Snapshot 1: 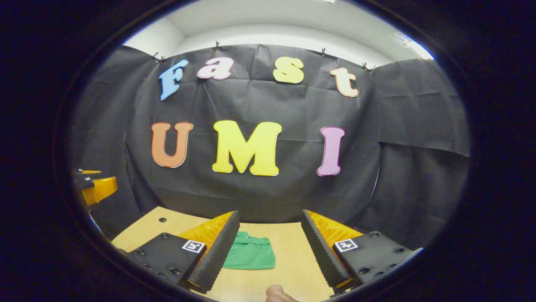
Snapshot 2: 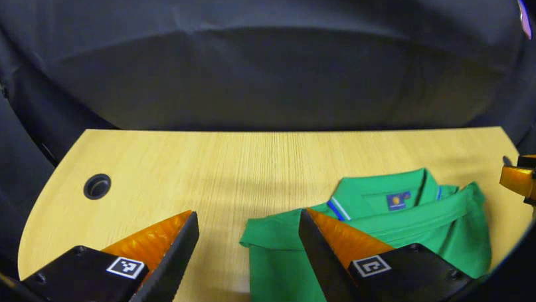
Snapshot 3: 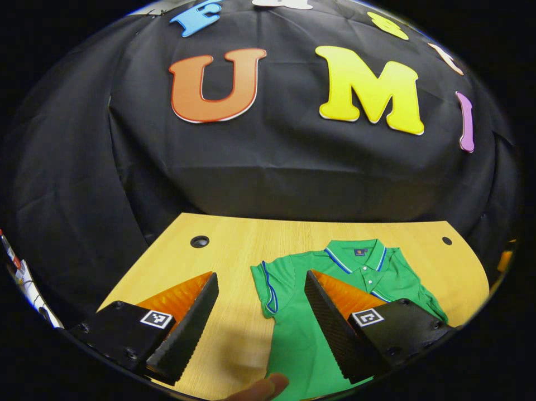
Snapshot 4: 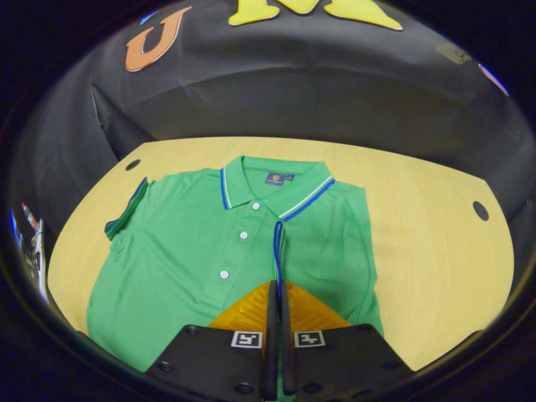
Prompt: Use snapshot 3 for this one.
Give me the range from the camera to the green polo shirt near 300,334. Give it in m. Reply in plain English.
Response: The green polo shirt near 300,334 lies at roughly 0.201 m from the camera.

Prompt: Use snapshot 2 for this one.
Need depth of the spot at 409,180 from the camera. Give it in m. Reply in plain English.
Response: The camera is separated from the spot at 409,180 by 0.247 m.

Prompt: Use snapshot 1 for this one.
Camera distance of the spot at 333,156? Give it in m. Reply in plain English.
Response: Looking through the camera, the spot at 333,156 is about 0.718 m away.

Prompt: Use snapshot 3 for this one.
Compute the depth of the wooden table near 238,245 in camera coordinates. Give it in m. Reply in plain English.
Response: From the lens, the wooden table near 238,245 is about 0.438 m away.

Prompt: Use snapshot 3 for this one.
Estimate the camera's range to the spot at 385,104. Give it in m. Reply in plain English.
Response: From the lens, the spot at 385,104 is about 0.346 m away.

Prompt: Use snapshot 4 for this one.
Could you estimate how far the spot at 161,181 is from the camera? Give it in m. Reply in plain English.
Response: The distance between the camera and the spot at 161,181 comes out to 0.307 m.

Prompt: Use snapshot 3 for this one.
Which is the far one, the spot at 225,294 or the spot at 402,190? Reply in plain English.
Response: Of the spot at 225,294 and the spot at 402,190, the one sitting further away is the spot at 402,190.

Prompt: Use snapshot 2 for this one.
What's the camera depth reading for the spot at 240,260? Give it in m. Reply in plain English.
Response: Relative to the camera, the spot at 240,260 sits at a depth of 0.192 m.

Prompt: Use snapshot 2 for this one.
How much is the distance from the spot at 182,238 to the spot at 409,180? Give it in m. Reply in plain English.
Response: The segment joining the spot at 182,238 and the spot at 409,180 has a length of 0.282 m.

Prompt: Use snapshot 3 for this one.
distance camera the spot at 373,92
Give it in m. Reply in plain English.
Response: The z-distance from the camera to the spot at 373,92 is 0.336 m.

